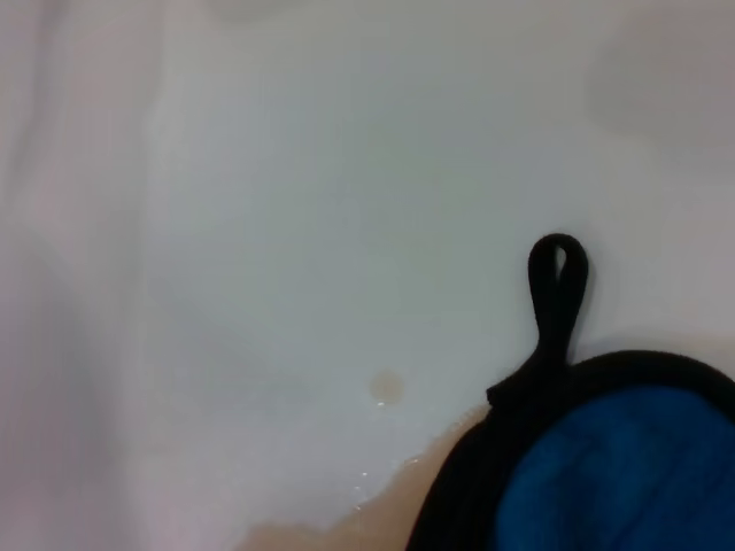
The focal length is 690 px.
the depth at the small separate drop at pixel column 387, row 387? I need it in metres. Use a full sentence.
The camera is separated from the small separate drop at pixel column 387, row 387 by 0.190 metres.

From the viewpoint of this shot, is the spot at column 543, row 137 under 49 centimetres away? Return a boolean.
true

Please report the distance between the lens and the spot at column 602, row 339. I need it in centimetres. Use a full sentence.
The range from the camera to the spot at column 602, row 339 is 17.7 centimetres.

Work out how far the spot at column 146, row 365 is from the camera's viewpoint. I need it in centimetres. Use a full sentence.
The estimated depth of the spot at column 146, row 365 from the camera is 21.3 centimetres.

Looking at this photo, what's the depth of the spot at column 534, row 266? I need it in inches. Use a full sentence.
In this image, the depth of the spot at column 534, row 266 is roughly 7.4 inches.

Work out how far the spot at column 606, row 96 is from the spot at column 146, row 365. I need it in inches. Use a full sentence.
As the crow flies, the spot at column 606, row 96 to the spot at column 146, row 365 is 6.2 inches.

